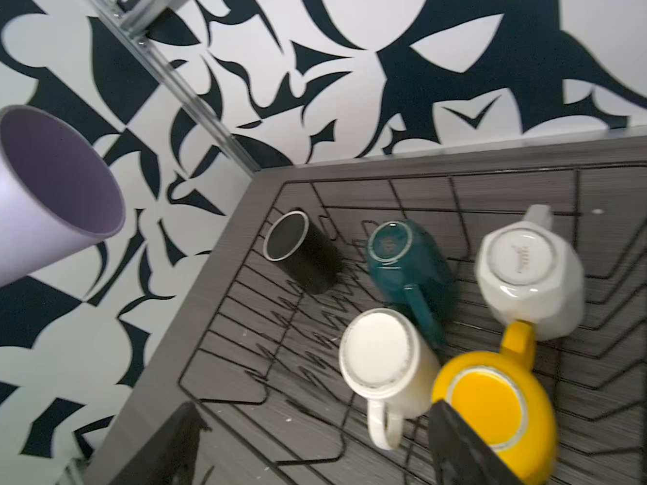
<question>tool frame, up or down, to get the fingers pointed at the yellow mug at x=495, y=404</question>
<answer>Down.</answer>
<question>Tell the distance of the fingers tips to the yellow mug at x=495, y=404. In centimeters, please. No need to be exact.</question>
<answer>Roughly 20 cm.</answer>
